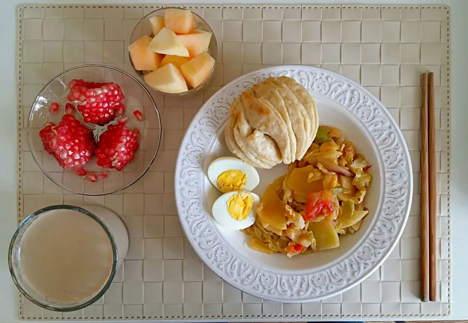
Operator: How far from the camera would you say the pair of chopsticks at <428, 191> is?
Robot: The pair of chopsticks at <428, 191> sits about 53.1 cm away.
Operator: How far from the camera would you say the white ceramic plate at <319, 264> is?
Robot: The white ceramic plate at <319, 264> sits about 50.0 cm away.
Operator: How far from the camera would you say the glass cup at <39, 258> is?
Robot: The glass cup at <39, 258> sits about 48.4 cm away.
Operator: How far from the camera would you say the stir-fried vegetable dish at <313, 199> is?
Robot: The stir-fried vegetable dish at <313, 199> sits about 49.3 cm away.
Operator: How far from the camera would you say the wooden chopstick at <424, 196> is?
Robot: The wooden chopstick at <424, 196> sits about 53.0 cm away.
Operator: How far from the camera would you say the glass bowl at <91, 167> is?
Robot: The glass bowl at <91, 167> sits about 50.0 cm away.
